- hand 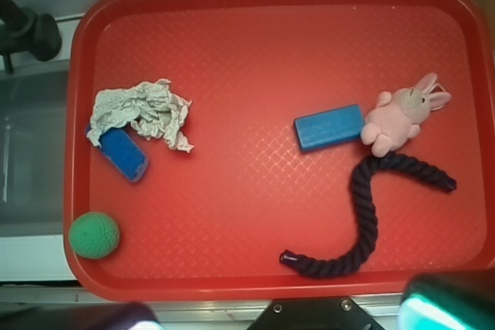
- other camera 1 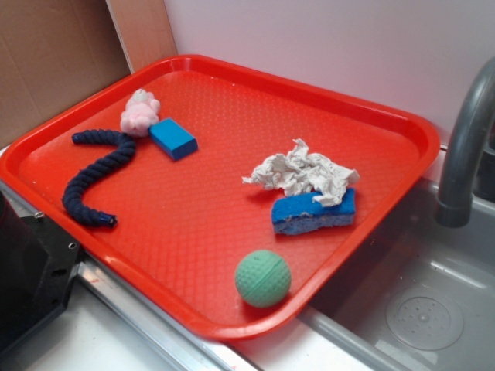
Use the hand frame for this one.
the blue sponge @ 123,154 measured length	58 millimeters
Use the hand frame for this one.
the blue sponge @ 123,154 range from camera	309 millimeters
